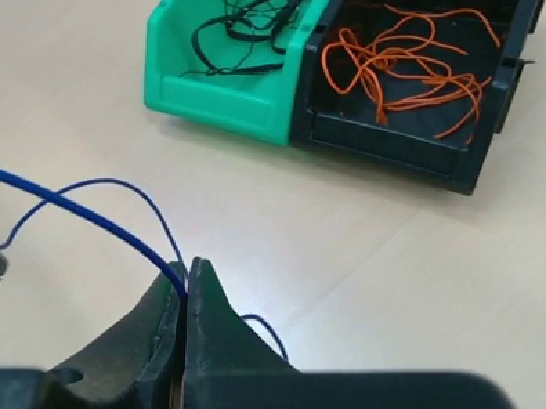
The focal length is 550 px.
**Question:** What's the camera's distance to the green bin at [180, 33] in m?
**Answer:** 0.405 m

**Question:** Please report the distance between the lens and the surface at [459, 112]. I need it in m.
**Answer:** 0.395 m

**Question:** Tell me the distance from the viewpoint to the surface at [436, 236]. I need it in m.
**Answer:** 0.355 m

**Question:** Is the surface at [295, 140] or is the surface at [126, 152] the farther one from the camera?
**Answer:** the surface at [126, 152]

